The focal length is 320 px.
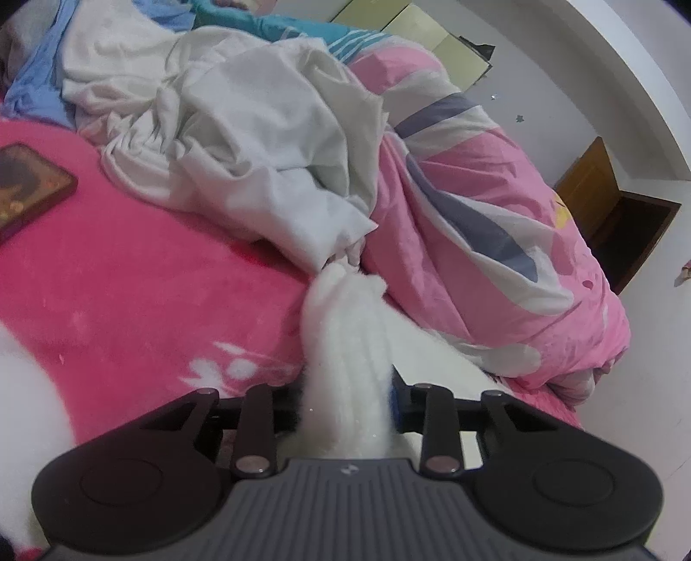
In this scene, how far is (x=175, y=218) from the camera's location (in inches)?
8.36

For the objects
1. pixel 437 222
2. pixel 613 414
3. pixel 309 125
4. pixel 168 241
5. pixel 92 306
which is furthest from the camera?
pixel 613 414

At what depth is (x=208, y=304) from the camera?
0.562 feet

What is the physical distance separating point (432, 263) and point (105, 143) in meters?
0.40

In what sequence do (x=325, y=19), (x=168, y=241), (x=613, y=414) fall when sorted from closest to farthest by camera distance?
(x=168, y=241), (x=613, y=414), (x=325, y=19)

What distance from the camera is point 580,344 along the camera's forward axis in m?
0.52

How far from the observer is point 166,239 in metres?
0.19

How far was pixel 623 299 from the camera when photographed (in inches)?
62.35

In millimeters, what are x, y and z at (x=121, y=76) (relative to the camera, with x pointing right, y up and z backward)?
(-218, 212, -196)

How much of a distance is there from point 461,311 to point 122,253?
1.270 feet

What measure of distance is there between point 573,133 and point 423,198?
2703mm

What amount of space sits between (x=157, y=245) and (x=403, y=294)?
0.963 ft

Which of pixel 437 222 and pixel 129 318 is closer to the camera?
pixel 129 318

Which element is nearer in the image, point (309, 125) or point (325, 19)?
point (309, 125)

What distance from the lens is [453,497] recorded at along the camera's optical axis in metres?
0.05

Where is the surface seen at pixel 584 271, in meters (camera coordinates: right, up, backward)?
(0.538, 0.058, -0.588)

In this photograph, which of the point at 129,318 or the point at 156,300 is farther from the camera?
the point at 156,300

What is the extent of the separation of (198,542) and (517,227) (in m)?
0.45

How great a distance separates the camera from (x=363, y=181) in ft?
1.12

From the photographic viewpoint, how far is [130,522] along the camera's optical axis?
3.6 cm

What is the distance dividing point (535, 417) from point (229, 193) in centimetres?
22.3

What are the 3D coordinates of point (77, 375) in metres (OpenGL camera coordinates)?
(-0.100, -0.029, -0.085)

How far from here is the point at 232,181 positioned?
20.8 centimetres
